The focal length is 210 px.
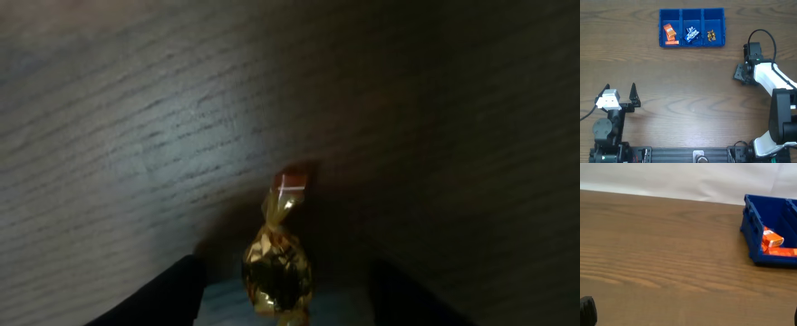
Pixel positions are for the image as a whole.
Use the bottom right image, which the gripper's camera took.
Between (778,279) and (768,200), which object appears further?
(768,200)

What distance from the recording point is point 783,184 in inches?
22.09

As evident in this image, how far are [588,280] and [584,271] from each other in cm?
2.3

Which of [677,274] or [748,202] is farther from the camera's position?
[748,202]

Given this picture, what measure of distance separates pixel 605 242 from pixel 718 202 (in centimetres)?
33.9

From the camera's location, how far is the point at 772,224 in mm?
487

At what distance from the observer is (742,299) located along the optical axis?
0.32 meters

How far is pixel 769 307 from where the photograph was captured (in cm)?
30.7

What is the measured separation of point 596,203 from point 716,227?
321 mm

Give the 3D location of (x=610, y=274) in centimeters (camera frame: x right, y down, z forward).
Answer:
(-12.5, 4.9, 33.7)

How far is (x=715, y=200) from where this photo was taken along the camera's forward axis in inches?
23.57

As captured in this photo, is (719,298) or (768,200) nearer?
(719,298)

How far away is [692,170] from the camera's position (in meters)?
0.55

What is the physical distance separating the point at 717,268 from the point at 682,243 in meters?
0.10

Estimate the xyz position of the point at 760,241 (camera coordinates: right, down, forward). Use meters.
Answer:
(0.124, -0.006, 0.354)

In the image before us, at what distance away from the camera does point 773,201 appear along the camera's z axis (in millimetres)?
461

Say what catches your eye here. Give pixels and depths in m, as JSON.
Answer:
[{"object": "tray", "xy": [779, 257], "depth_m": 0.358}]

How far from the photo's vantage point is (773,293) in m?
0.33
